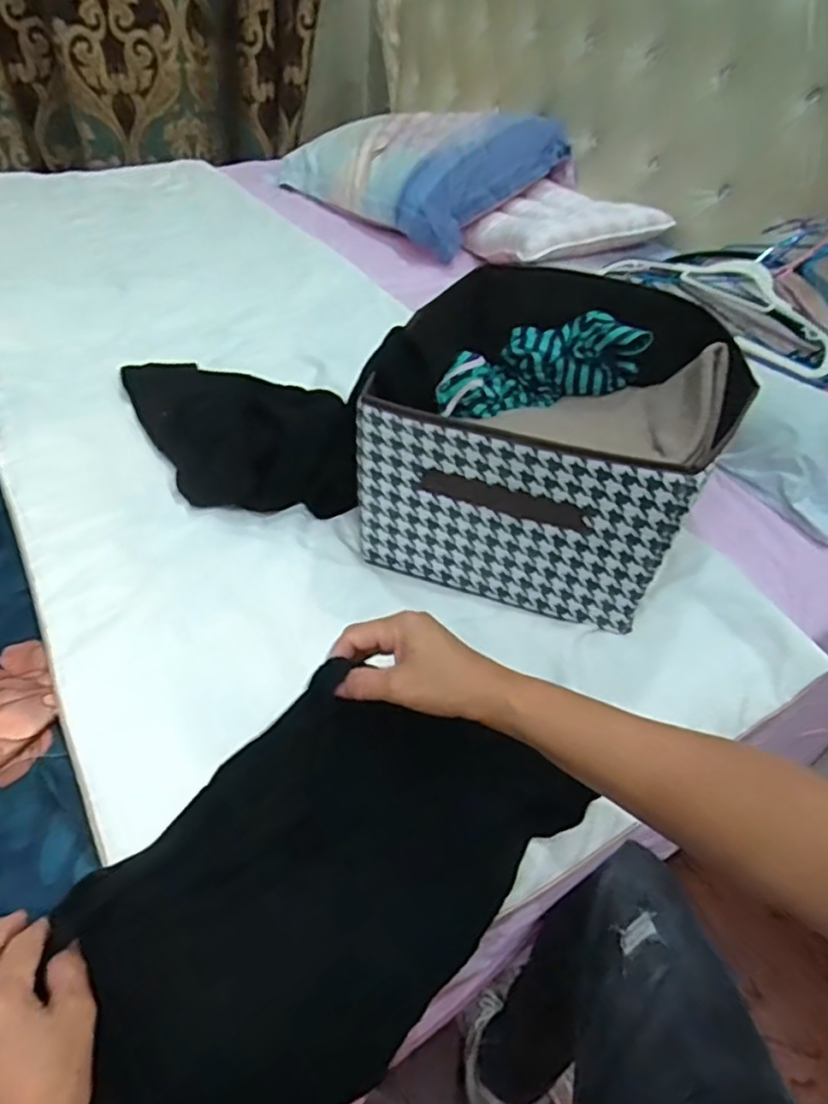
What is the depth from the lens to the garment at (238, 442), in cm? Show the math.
Edge pixels: (126, 393), (354, 414)
True size across the view ≈ 28.3 cm
Size in pixels = √((354 − 126)² + (414 − 393)²) = 229 px
Focal length ≈ 650 px
Distance from the camera = focal length × true size ÷ size in pixels = 650 × 28.3 ÷ 229 = 80.3 cm
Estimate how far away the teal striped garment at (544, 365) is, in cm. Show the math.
Edge pixels: (436, 387), (651, 343)
True size across the view ≈ 29.5 cm
Size in pixels = √((651 − 436)² + (387 − 343)²) = 219 px
Distance from the camera = focal length × true size ÷ size in pixels = 650 × 29.5 ÷ 219 = 87.6 cm
